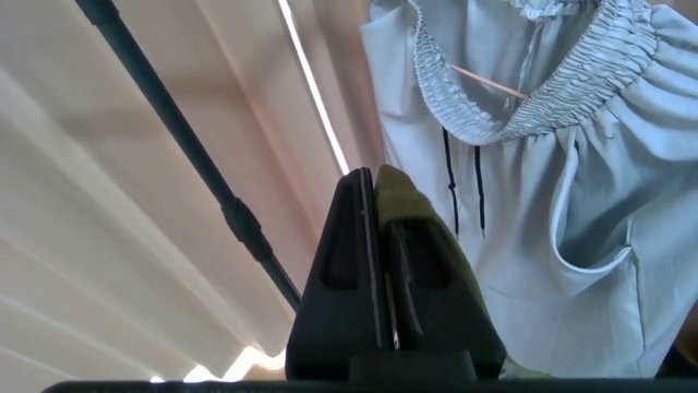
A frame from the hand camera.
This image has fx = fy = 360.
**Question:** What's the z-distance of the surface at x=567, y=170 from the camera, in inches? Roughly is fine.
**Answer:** about 9 inches

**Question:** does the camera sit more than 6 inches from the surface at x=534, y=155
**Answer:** yes

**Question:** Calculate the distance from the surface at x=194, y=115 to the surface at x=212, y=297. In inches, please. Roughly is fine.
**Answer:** about 21 inches

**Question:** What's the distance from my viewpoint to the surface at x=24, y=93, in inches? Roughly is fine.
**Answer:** about 20 inches

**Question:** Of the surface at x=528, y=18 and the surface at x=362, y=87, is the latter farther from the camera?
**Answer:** yes

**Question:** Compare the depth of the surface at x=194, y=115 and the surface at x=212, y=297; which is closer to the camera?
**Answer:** the surface at x=194, y=115

